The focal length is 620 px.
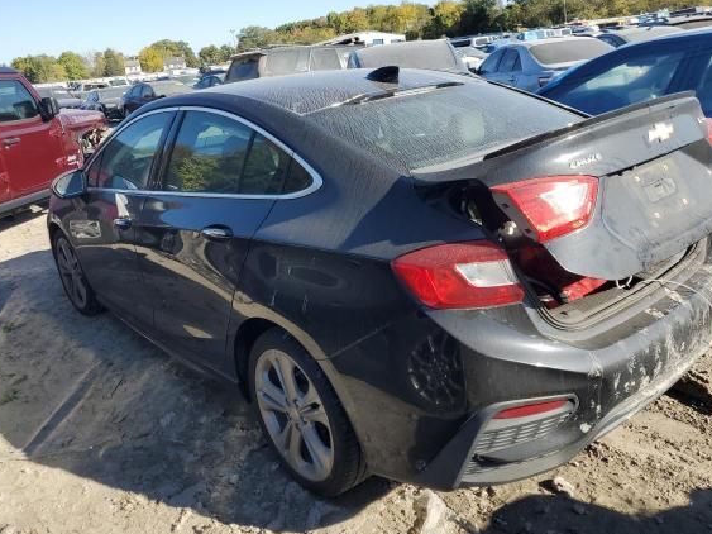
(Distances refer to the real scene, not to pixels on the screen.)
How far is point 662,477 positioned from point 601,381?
79 cm

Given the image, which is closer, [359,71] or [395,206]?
[395,206]

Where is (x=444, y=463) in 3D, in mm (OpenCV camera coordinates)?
(279, 618, 1965)

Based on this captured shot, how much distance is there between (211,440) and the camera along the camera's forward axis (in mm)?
3049

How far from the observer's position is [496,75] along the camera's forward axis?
1323cm

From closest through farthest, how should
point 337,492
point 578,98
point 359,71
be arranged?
point 337,492 < point 359,71 < point 578,98

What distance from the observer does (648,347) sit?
2075 mm

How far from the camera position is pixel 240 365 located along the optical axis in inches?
111

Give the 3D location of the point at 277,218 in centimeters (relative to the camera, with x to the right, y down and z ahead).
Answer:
(-30, -19, 241)

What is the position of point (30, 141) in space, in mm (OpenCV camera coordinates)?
(-4034, -1563, 7782)

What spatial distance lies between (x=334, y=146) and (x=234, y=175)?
23.8 inches

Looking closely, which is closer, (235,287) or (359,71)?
(235,287)

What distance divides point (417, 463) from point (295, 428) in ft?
2.33

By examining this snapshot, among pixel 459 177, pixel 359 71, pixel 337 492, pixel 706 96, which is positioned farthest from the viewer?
pixel 706 96

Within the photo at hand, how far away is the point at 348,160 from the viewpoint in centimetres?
227

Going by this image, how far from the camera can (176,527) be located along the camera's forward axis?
100 inches

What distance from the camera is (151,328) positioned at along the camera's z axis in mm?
3499

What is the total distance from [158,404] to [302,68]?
35.8ft

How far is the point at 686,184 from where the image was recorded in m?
2.36

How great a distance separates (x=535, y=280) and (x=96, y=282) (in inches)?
120

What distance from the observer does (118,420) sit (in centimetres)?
333

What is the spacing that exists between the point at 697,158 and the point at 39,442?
11.1ft

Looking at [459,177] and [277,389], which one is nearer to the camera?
[459,177]
